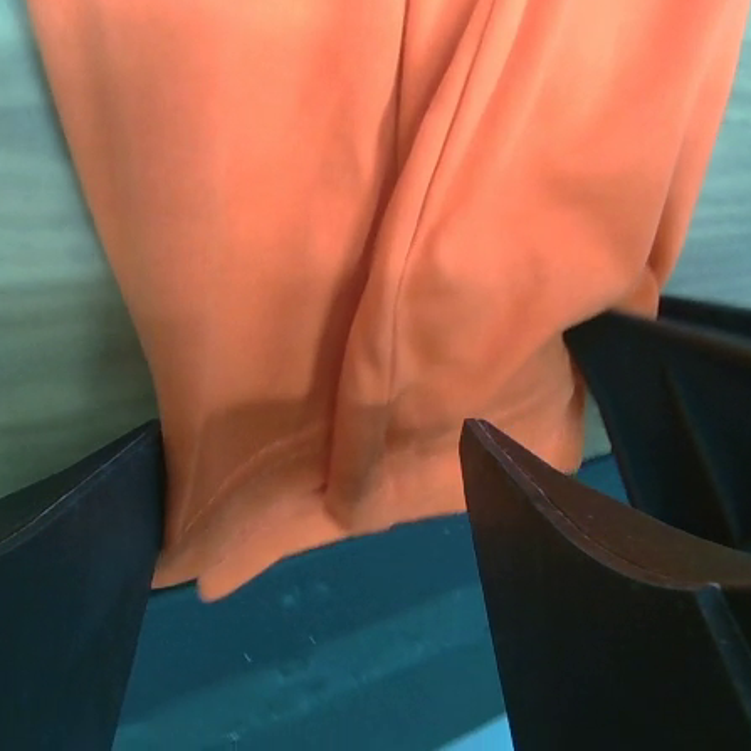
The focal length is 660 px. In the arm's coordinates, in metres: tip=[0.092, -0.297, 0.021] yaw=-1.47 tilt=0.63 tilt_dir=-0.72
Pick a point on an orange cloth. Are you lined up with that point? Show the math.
Orange cloth: at (370, 197)
Spot straight below the gripper: (290, 414)
Gap right in the image ≈ 0.022 m
Gap up in the image ≈ 0.049 m
Image right, in the arm's axes = (cos(yaw), sin(yaw)) = (cos(-1.47), sin(-1.47)) = (0.101, -0.995)
Image up, in the arm's axes = (-sin(yaw), cos(yaw)) = (0.995, 0.101)
Move = gap right × image right + gap up × image up = 0.022 × (0.101, -0.995) + 0.049 × (0.995, 0.101) = (0.051, -0.017) m
New position = tip + move = (0.092, -0.297) + (0.051, -0.017) = (0.143, -0.314) m
Distance to move = √(0.051² + (-0.017)²) = 0.054 m
Lined up (within 0.02 m)? 0.054 ≥ 0.02, so no
